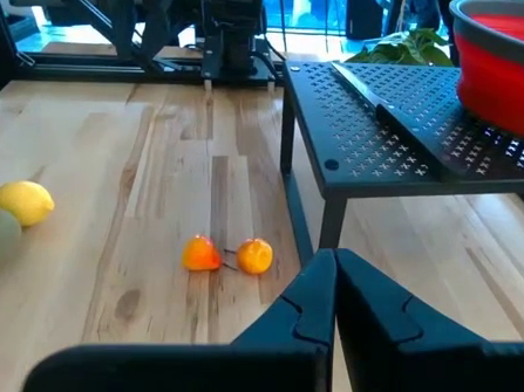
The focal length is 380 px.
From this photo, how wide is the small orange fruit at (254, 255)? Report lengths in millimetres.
32mm

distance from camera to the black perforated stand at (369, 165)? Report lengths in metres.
0.27m

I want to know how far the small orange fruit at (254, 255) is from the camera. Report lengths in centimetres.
34cm

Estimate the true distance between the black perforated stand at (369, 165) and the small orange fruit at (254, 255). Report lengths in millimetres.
138mm

